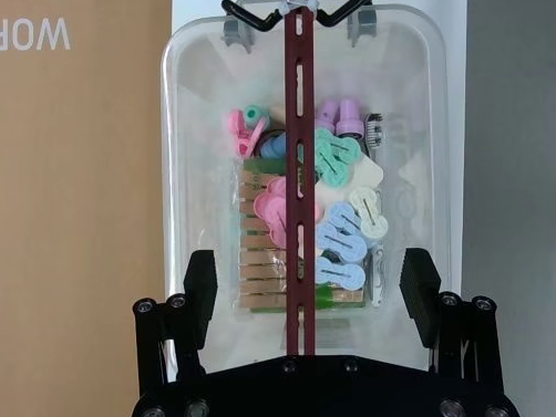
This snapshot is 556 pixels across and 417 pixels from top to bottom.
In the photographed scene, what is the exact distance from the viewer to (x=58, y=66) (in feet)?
1.68

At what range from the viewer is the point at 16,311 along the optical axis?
1.720 ft

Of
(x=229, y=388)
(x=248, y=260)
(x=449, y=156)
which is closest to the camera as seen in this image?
(x=229, y=388)

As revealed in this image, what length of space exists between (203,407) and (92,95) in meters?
0.48

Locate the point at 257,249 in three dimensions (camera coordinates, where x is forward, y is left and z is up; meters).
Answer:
(0.442, 0.021, -0.042)

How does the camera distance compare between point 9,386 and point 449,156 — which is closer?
point 449,156

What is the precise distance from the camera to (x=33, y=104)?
1.690 ft

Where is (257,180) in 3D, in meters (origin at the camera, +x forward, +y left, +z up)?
(0.451, 0.021, 0.028)

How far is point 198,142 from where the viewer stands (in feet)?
1.27

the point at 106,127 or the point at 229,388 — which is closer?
the point at 229,388

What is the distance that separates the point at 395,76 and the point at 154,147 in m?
0.28

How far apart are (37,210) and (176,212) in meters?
0.29

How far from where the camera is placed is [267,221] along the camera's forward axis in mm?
422

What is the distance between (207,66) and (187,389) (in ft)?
0.99

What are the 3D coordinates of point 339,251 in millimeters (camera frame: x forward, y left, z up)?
(426, -60, -43)

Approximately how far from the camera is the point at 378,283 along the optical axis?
45.5 cm

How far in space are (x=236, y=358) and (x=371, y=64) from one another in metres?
0.28

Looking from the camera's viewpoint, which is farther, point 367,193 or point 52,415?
point 52,415

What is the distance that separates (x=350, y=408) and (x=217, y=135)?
0.37m

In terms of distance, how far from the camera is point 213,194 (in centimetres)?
44.8

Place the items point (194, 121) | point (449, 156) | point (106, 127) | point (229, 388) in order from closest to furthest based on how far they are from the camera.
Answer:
point (229, 388) < point (449, 156) < point (194, 121) < point (106, 127)

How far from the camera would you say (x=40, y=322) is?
1.715 feet

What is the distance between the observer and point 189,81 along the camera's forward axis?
1.153 ft
